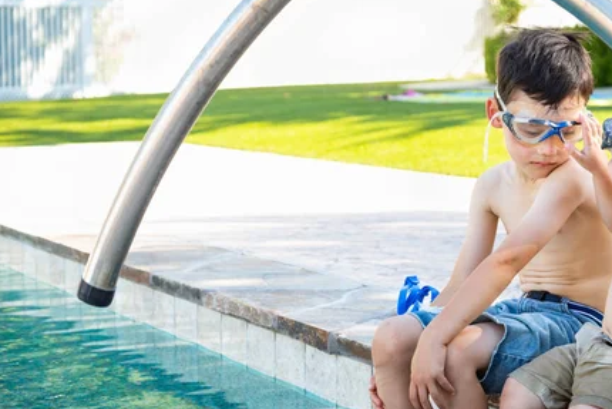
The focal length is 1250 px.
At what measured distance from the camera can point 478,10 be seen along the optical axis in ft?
91.1

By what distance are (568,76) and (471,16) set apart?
82.7ft

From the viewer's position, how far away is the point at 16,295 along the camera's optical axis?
5.89 meters

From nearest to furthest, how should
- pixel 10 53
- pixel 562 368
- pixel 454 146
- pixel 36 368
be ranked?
pixel 562 368
pixel 36 368
pixel 454 146
pixel 10 53

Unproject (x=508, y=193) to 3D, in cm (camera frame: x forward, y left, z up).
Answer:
(328, -53, 3)

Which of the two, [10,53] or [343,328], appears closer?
[343,328]

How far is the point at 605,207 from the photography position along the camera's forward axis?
9.95 ft

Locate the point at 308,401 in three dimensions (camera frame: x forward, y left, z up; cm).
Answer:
(406, -1, -64)

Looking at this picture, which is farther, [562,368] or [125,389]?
[125,389]

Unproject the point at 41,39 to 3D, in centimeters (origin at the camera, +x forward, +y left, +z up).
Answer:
(2159, 450, 281)

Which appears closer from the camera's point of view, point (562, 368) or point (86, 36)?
point (562, 368)

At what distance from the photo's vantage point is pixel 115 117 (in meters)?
15.7

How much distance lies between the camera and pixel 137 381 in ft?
14.8

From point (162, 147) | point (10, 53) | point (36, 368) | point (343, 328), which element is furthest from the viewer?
point (10, 53)

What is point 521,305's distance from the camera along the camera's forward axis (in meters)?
3.22

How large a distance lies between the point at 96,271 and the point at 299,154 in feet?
27.7

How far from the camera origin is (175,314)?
16.2 feet

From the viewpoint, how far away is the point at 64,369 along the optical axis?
463cm

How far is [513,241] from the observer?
293 centimetres

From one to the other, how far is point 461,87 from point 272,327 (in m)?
16.6

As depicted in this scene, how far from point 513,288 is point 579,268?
5.63 feet

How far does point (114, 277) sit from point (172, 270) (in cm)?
262

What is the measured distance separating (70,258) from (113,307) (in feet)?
1.62
